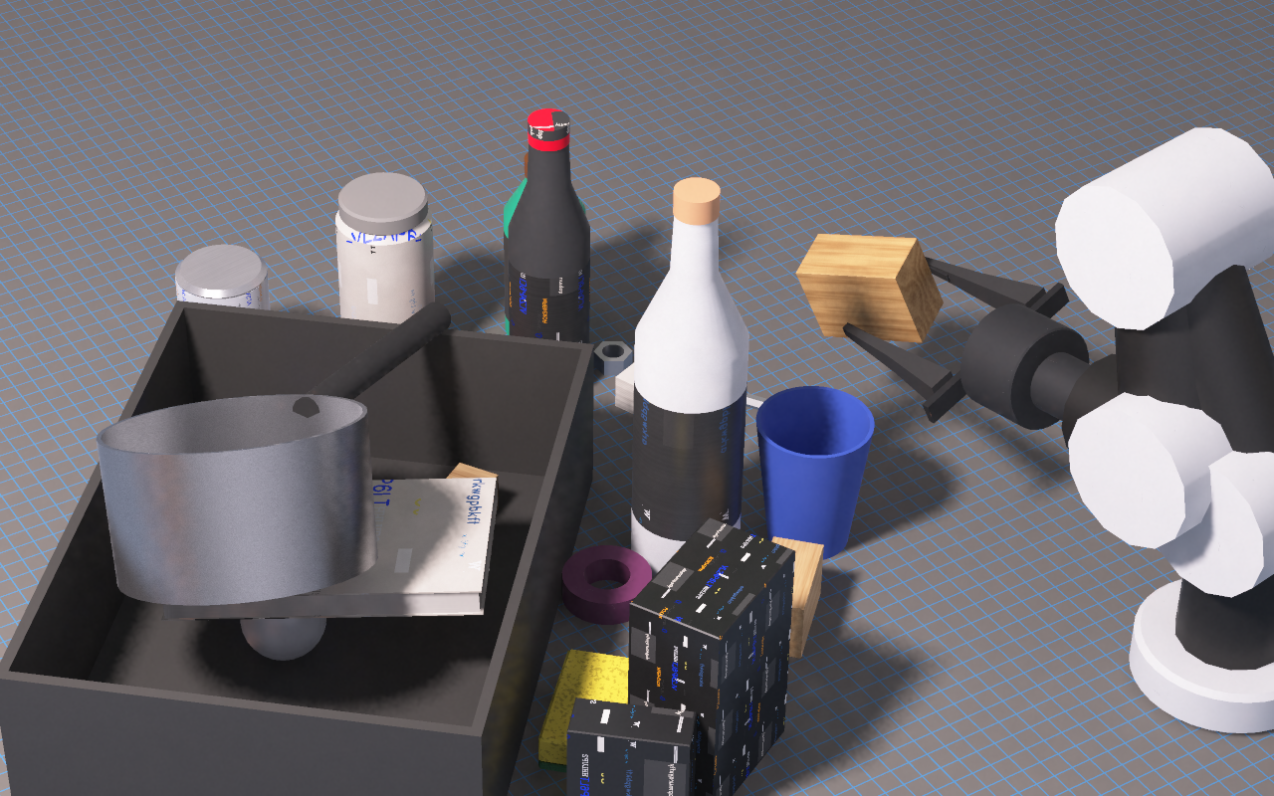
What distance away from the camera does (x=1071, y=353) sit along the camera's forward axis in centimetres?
197.7

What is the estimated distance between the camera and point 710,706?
180.3 cm

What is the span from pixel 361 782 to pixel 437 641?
21.6 centimetres

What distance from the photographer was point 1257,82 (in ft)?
8.51

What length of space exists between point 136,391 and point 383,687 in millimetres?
268

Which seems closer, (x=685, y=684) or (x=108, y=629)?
(x=685, y=684)

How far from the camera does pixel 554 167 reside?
82.50 inches

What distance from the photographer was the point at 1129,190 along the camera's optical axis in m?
1.80

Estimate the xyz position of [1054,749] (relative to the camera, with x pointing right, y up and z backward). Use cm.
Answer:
(27.1, -22.8, -191.8)

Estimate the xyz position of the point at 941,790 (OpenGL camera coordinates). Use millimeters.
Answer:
(194, -251, -1887)

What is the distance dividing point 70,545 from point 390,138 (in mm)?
705

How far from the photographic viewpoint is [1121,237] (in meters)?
1.81

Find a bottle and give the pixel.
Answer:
(688,389)

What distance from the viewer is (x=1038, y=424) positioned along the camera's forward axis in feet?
6.51

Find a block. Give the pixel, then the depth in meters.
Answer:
[870,286], 2.075 meters

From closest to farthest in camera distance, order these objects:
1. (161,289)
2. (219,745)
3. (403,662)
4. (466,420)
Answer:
(219,745) < (403,662) < (466,420) < (161,289)

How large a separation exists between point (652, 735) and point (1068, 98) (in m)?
0.97

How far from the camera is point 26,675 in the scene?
5.851 ft

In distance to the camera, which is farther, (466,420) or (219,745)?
(466,420)
